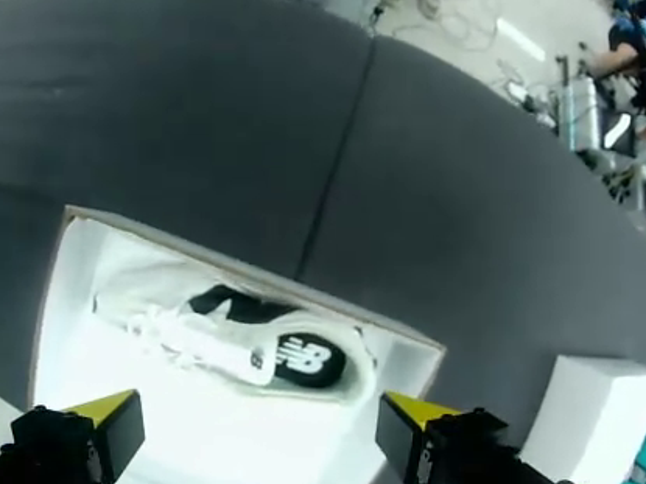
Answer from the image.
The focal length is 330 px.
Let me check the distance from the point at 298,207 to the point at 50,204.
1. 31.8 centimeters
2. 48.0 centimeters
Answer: 1.
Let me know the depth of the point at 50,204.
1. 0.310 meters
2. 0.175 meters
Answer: 1.
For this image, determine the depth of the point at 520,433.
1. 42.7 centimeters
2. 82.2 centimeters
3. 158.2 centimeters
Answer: 1.
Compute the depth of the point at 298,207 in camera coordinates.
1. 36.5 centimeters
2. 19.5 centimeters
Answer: 1.
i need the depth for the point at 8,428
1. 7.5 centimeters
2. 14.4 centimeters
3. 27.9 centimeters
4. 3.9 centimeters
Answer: 3.
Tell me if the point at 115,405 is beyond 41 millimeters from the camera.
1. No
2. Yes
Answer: 2.
